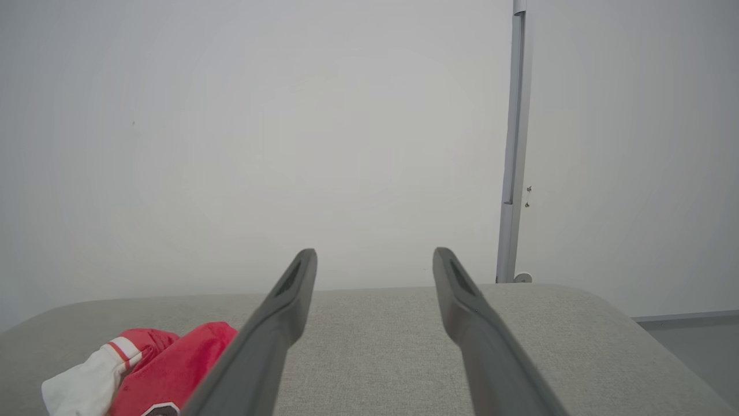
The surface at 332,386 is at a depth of 0.32 m.
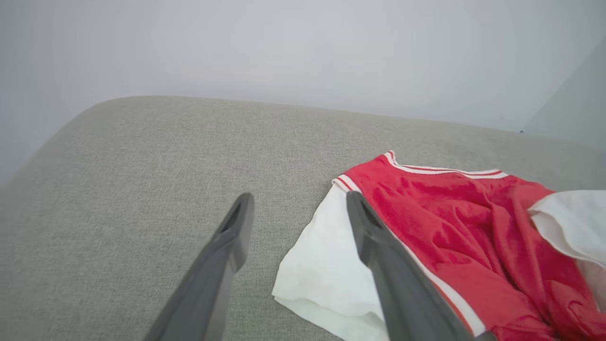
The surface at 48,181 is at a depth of 0.24 m.
